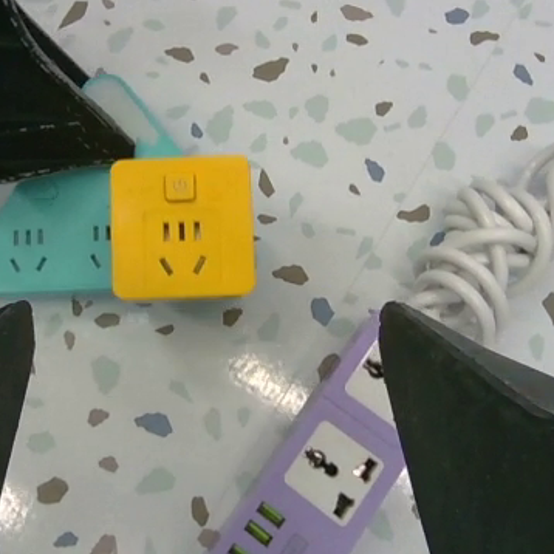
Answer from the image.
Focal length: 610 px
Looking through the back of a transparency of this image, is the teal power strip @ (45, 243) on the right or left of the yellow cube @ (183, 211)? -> right
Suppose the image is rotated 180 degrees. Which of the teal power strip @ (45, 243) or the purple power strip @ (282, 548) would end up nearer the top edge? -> the purple power strip
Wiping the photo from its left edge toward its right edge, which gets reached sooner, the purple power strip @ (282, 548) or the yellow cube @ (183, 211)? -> the yellow cube
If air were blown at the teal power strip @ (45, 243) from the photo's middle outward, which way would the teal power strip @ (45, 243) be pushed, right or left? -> left
